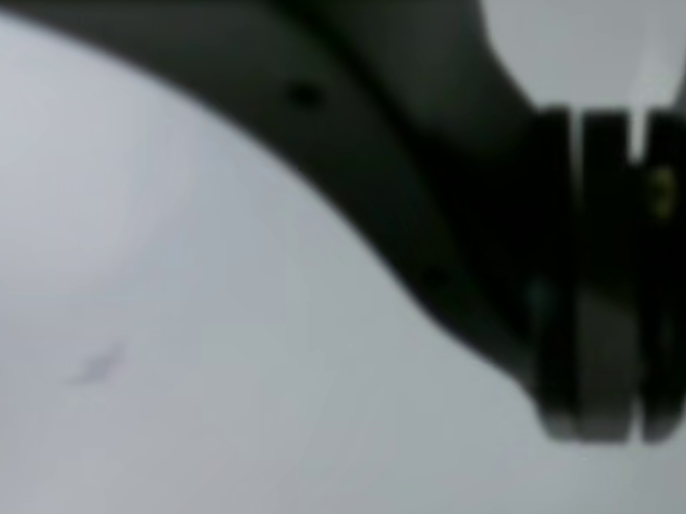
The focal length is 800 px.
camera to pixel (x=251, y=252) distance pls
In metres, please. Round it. 0.17 metres.
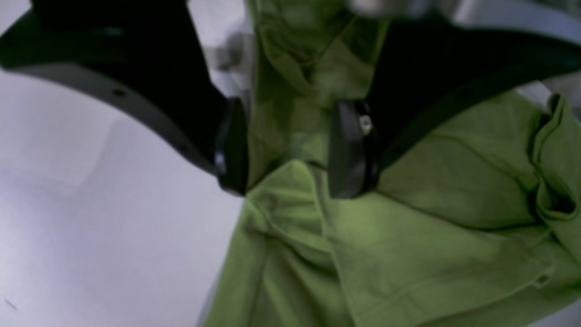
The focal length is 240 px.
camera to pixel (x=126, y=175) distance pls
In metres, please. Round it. 0.11 metres.
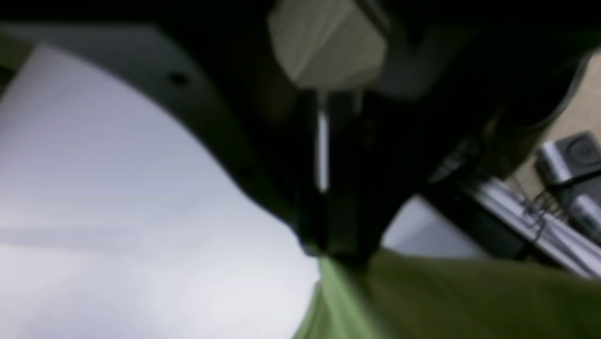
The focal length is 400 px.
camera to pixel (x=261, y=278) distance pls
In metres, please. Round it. 0.24 metres.
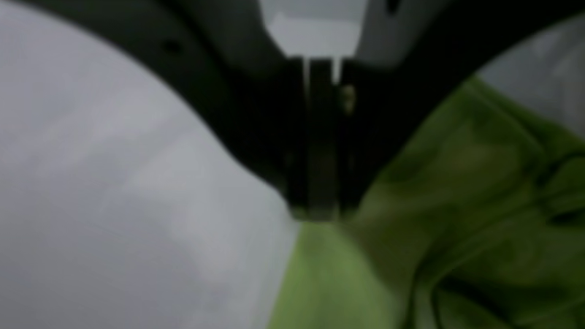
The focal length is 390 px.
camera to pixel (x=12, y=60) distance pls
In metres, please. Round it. 0.18 metres.
